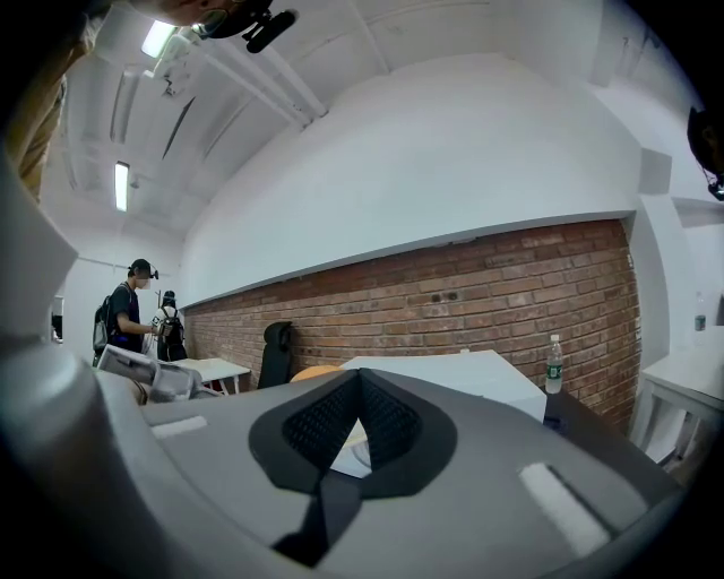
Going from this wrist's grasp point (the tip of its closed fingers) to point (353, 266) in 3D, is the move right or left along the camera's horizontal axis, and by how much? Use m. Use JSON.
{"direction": "left", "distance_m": 0.049}

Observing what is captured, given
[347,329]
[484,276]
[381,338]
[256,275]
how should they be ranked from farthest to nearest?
[256,275] → [347,329] → [381,338] → [484,276]

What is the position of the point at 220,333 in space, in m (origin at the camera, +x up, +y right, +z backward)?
(-0.507, -1.643, -1.580)

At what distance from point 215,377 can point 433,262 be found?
1632mm

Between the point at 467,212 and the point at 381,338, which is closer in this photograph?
the point at 467,212

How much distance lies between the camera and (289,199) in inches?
40.43

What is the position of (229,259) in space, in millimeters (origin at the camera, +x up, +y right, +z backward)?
(273, -1258, -1342)

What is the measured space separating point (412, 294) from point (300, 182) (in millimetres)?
1015

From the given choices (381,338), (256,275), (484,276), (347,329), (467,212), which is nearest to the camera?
(467,212)

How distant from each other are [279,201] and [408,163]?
2.954 ft

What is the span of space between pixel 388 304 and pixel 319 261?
40.5 centimetres

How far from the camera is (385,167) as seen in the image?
0.740 meters

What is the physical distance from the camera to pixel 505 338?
57.4 centimetres

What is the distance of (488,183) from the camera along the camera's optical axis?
53.4 centimetres

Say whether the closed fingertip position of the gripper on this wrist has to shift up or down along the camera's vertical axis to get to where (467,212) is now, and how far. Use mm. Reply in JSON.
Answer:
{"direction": "up", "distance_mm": 349}

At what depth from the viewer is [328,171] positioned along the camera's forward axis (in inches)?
35.48

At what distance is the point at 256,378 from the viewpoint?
3.971ft

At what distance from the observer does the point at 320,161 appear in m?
0.947

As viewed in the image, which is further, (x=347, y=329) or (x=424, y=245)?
(x=347, y=329)

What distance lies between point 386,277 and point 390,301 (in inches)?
4.66

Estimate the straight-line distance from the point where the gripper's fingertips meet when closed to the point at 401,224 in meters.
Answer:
0.677

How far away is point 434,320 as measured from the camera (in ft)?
2.334

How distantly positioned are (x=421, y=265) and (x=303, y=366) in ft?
2.992

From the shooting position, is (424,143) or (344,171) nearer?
(424,143)

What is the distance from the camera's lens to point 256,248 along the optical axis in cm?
113.2

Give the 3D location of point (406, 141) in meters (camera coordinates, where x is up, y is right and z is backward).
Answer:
(0.753, 0.219, -0.703)

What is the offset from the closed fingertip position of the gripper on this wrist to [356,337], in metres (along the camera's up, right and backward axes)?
(-0.200, -0.029, -0.754)
